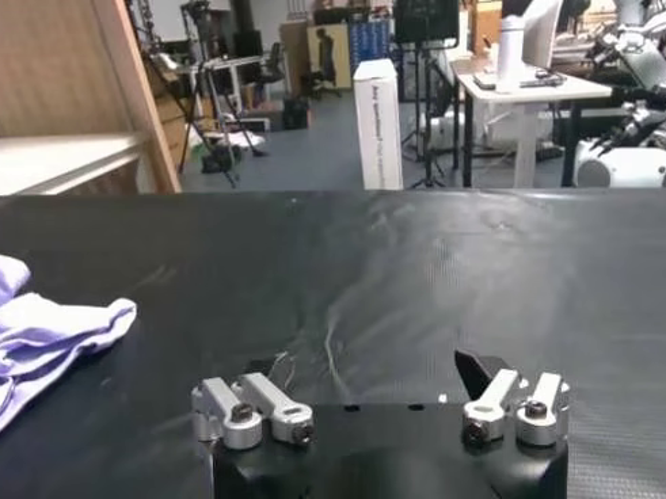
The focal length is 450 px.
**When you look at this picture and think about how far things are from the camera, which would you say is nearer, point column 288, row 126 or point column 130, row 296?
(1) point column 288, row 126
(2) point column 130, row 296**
(2) point column 130, row 296

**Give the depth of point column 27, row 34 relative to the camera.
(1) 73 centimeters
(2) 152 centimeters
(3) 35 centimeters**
(2) 152 centimeters

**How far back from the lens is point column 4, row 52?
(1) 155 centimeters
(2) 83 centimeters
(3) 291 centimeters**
(1) 155 centimeters

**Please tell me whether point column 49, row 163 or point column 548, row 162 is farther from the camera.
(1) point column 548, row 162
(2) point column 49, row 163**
(1) point column 548, row 162

